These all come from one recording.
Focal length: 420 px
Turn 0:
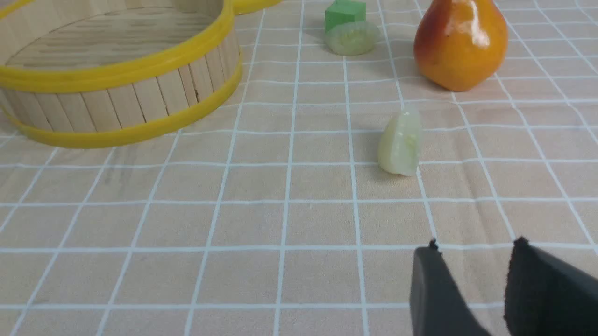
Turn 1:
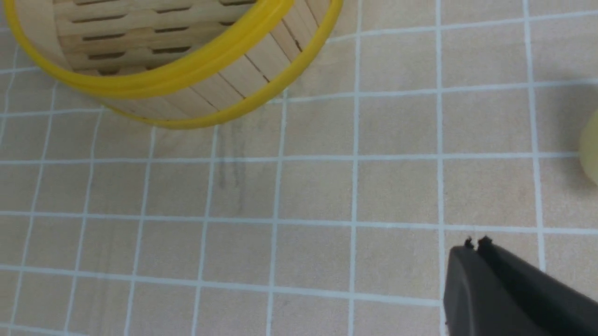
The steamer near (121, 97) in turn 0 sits 13.6 in from the camera.
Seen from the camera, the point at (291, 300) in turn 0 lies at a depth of 9.9 in.
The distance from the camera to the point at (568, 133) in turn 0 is 13.6 in.
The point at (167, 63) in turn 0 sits 13.6 in from the camera.
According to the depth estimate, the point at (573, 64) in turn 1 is 9.5 in from the camera.
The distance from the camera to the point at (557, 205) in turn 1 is 8.9 in.
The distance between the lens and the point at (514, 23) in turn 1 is 10.1 in.
